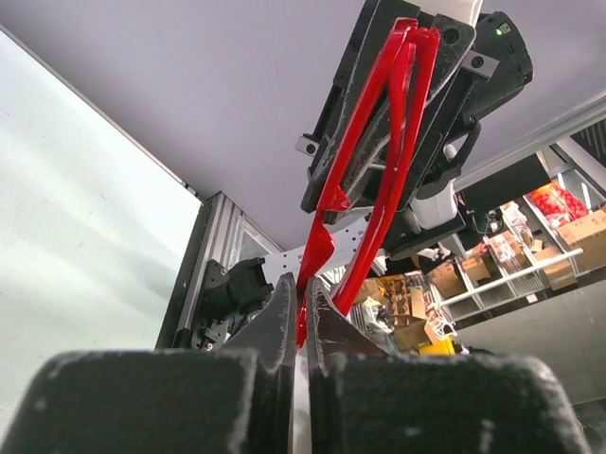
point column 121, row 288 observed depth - 55 cm
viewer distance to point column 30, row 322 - 43 cm
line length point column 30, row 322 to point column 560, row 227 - 467 cm
